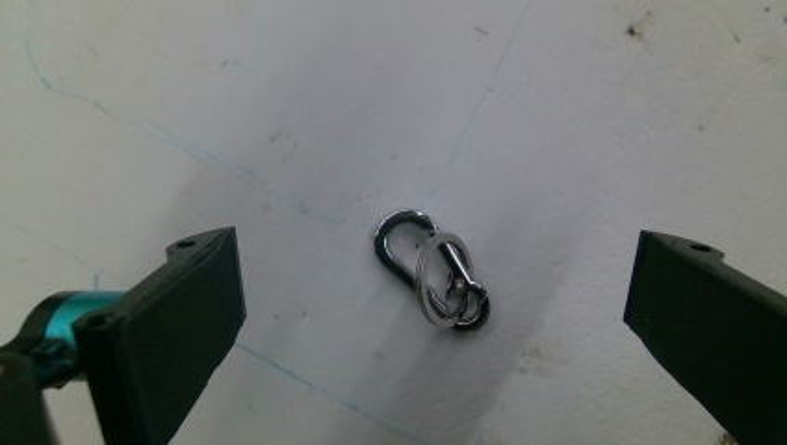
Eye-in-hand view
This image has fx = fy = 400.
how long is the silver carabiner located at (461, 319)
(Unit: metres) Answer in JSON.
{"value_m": 0.050}
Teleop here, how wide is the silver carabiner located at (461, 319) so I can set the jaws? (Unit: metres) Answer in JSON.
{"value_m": 0.024}
